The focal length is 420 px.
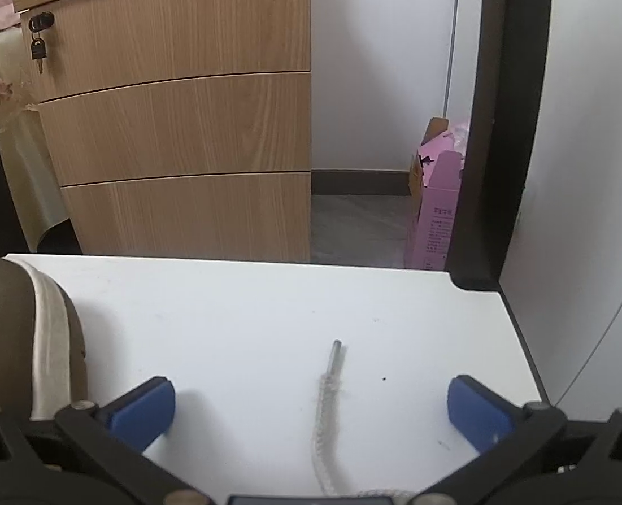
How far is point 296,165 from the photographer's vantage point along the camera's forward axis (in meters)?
0.57

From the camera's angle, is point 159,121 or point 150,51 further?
point 159,121

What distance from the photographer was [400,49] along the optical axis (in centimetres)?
88.3

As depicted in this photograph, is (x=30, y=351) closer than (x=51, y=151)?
Yes

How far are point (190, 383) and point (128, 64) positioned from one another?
476 mm

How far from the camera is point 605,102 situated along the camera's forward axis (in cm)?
36.3

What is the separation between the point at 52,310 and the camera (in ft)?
0.43

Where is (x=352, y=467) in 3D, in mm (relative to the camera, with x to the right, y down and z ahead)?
(14, 72, 129)

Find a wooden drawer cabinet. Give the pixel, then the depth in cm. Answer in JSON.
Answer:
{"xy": [184, 143], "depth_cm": 54.9}

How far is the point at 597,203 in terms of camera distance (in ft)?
1.31

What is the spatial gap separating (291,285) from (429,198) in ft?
1.58

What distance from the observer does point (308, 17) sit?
0.45 meters

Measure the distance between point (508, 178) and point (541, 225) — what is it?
0.42m

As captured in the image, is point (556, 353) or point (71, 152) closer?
point (556, 353)

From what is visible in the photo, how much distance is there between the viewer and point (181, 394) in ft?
0.51

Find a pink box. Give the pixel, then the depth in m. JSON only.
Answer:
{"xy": [436, 204], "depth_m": 0.637}

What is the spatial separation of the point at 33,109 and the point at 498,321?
76.9 cm

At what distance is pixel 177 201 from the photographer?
604mm

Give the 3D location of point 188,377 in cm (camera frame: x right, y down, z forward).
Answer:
(-5.0, 5.0, 16.1)
